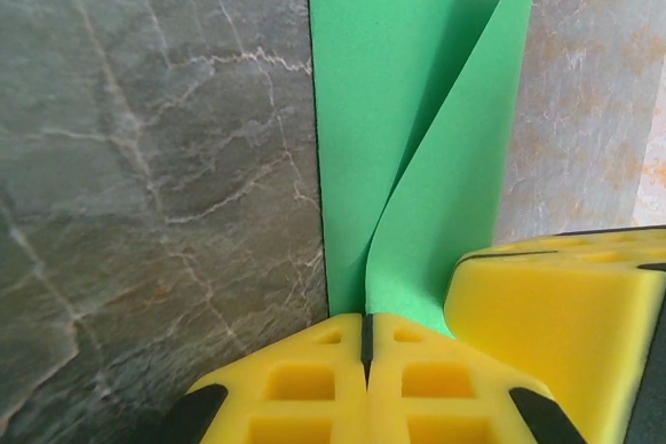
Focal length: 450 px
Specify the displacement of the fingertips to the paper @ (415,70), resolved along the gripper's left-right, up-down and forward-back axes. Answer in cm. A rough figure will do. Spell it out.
One centimetre right / five centimetres up / two centimetres forward.

